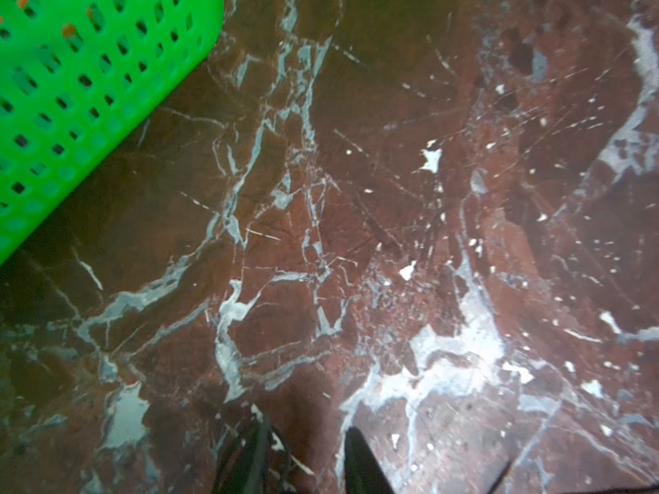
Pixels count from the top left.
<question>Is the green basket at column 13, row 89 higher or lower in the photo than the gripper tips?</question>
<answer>The green basket at column 13, row 89 is higher in the photo.</answer>
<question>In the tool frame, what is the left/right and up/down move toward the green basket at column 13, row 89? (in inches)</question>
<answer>Shift it 2.7 in to the left and 3.6 in up.</answer>
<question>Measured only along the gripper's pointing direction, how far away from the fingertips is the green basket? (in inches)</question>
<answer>Looks like 0.8 in.</answer>
